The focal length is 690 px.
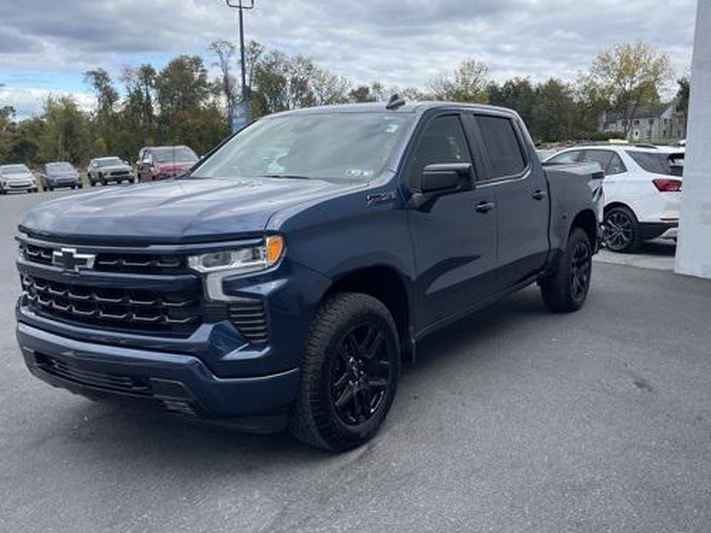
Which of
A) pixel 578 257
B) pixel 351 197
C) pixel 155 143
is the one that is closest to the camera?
pixel 351 197

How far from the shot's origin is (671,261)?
955cm

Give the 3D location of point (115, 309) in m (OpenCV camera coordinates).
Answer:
(-1.13, 0.21, 3.30)

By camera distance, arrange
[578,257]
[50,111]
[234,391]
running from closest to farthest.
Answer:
[234,391]
[578,257]
[50,111]

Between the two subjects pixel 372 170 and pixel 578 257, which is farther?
pixel 578 257

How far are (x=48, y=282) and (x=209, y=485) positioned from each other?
1311 mm

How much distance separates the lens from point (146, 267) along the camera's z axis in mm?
3168

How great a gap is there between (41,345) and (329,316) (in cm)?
145

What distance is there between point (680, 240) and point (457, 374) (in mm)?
5028

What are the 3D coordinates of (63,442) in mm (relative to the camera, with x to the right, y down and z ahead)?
(-1642, 995, 3921)

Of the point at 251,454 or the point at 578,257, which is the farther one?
the point at 578,257

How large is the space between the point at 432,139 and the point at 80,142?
65985 mm

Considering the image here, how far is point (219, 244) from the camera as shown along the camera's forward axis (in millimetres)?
3083

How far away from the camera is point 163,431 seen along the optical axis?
403cm

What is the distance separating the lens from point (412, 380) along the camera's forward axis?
478cm

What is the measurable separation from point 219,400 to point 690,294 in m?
6.08

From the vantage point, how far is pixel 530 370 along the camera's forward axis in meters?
4.92

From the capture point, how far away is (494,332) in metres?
5.96

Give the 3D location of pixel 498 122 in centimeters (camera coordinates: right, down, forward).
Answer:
(115, -115, 550)

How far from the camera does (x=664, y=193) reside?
962 cm

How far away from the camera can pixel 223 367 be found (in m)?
3.06

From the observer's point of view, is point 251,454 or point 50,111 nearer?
point 251,454

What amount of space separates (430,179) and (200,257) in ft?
4.78
